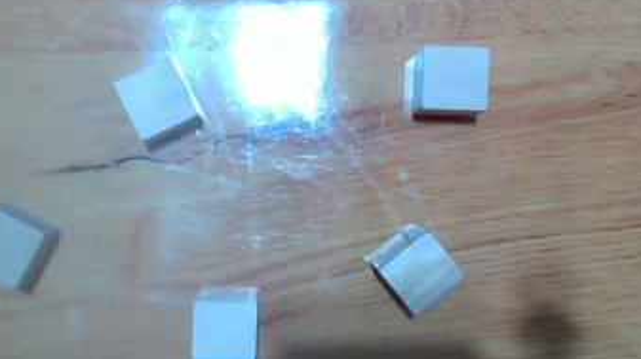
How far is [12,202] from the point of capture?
1.378 feet

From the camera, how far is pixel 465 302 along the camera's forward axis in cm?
43.3

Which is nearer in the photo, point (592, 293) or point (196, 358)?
point (196, 358)

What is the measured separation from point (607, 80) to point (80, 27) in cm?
26.2

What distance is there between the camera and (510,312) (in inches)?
17.08

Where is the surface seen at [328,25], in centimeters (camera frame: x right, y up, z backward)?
(0.4, 7.6, -42.9)

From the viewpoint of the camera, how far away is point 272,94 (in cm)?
42.7

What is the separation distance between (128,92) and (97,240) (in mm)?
80

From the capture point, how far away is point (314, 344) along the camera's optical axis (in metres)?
0.429

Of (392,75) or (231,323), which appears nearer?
(231,323)

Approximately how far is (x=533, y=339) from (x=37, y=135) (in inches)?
10.51

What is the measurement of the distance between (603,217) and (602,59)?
0.256 feet

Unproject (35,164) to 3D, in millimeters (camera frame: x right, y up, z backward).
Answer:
(-142, 8, -421)

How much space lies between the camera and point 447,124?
43.2cm

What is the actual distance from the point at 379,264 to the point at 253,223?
66mm

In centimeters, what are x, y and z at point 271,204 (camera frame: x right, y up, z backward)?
(-2.5, -1.2, -42.7)

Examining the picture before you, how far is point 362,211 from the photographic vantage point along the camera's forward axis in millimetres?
430

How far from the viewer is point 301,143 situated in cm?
42.8

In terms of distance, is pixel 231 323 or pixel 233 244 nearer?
pixel 231 323

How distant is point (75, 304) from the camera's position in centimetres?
42.2

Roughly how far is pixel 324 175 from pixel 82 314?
13.9cm
